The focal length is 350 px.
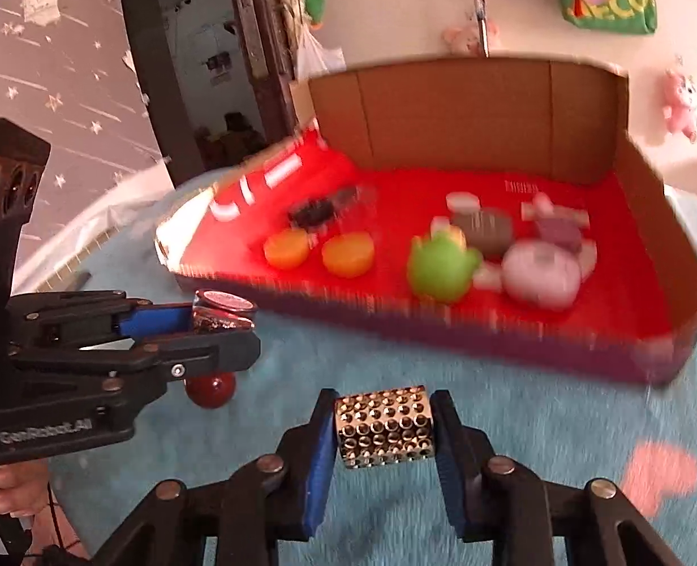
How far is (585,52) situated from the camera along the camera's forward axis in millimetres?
747

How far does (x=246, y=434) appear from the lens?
165 mm

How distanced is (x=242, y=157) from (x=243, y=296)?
411.4 centimetres

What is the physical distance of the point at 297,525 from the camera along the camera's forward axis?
61mm

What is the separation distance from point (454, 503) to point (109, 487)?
202 millimetres

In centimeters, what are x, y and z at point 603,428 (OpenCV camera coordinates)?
(11.8, 6.7, 11.9)

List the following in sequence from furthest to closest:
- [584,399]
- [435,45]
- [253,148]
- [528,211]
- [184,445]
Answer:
1. [253,148]
2. [435,45]
3. [528,211]
4. [184,445]
5. [584,399]

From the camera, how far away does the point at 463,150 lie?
1.135 ft

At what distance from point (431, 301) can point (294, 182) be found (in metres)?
0.23

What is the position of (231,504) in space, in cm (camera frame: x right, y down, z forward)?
(-2.7, 4.7, 6.1)

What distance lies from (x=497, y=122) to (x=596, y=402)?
28.8cm

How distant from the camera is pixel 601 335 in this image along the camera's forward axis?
113 millimetres

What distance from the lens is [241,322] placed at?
5.52 inches

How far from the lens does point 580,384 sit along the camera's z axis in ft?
0.46

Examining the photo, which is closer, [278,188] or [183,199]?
[278,188]

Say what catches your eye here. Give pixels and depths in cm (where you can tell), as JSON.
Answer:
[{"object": "studded metal cylinder", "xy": [384, 427], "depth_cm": 9.9}, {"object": "dark door", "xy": [202, 33]}]

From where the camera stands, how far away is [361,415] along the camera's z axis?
0.10 metres
